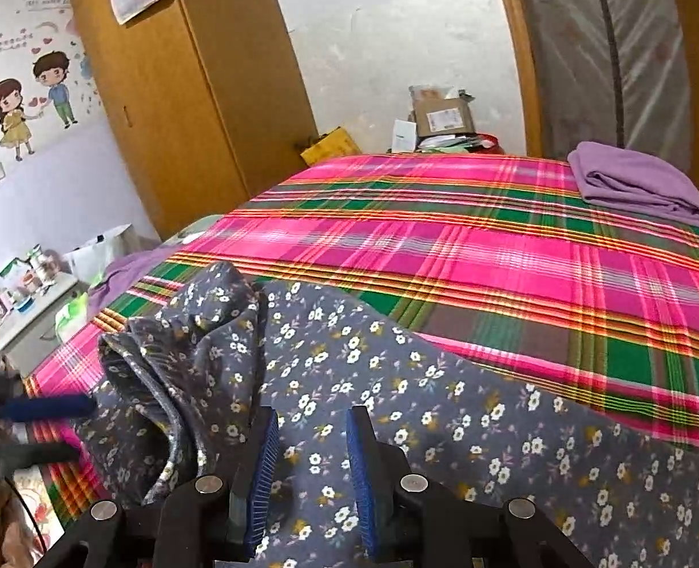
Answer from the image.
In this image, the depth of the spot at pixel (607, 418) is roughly 0.135 m.
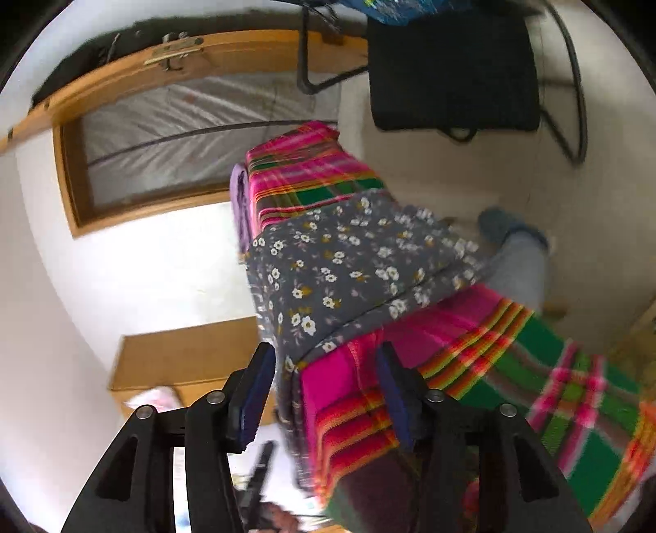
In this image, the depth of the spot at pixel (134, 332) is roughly 1.671 m.
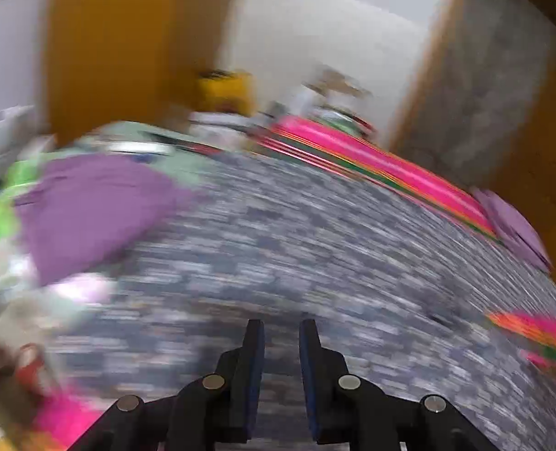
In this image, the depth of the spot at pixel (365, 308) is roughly 0.233 m.
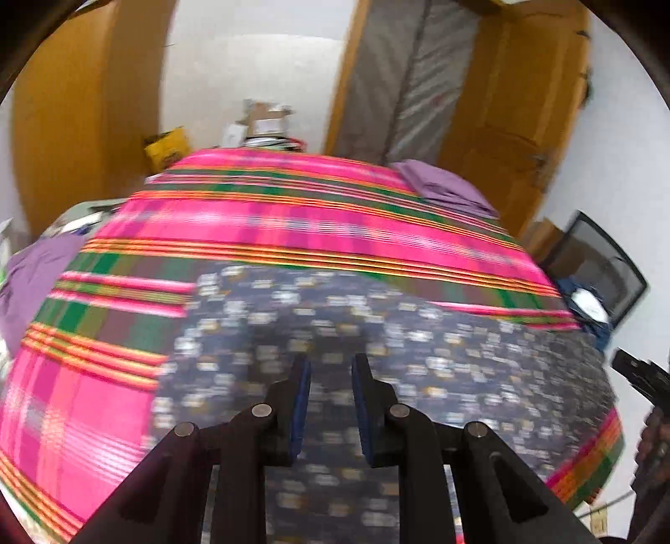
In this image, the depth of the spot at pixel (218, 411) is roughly 0.119 m.
